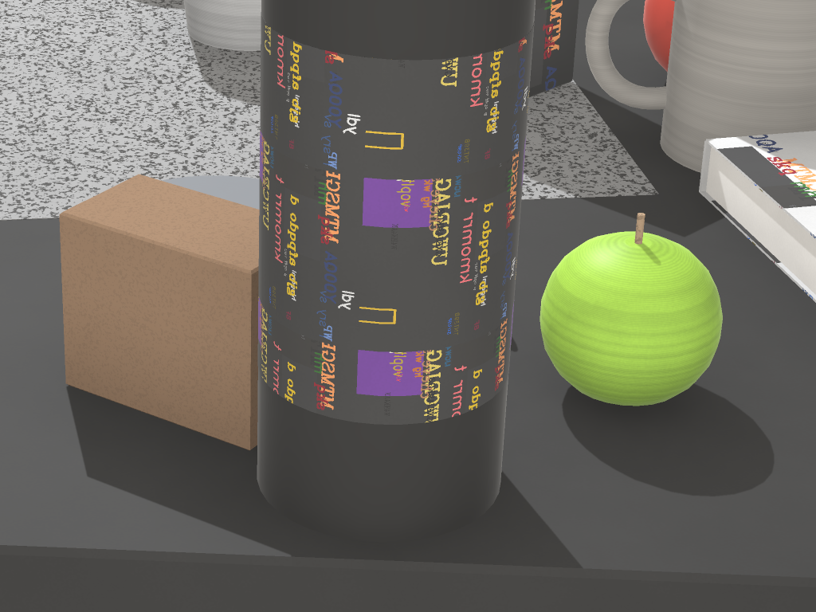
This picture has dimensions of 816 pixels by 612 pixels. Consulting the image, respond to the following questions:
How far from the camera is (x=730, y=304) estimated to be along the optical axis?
0.747m

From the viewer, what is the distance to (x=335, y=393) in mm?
575

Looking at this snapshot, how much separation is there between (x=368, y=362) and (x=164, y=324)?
0.096 m

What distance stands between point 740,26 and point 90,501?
362 mm

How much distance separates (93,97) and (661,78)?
0.270 m

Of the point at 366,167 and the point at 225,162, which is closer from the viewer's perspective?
the point at 366,167

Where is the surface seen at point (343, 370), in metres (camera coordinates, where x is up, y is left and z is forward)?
(-0.018, 0.018, 0.571)

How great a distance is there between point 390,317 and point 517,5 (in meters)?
0.093

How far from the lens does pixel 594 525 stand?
1.992 ft

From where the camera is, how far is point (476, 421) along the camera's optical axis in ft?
1.934

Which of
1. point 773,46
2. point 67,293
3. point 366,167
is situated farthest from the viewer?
point 773,46

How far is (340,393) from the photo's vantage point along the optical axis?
574 millimetres

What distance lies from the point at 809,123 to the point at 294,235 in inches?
13.82

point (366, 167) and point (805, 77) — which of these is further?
point (805, 77)

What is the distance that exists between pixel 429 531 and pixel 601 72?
33.0 centimetres

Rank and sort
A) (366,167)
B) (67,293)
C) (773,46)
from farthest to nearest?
(773,46) → (67,293) → (366,167)

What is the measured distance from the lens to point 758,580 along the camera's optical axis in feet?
1.924

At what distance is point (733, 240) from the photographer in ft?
2.622

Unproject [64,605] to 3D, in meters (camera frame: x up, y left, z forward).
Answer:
(-0.088, 0.101, 0.592)

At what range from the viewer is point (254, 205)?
0.800 meters

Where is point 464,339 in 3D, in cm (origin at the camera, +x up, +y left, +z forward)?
(-0.9, -1.6, 57.2)

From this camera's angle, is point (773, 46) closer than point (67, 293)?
No

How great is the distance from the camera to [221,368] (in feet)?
2.068
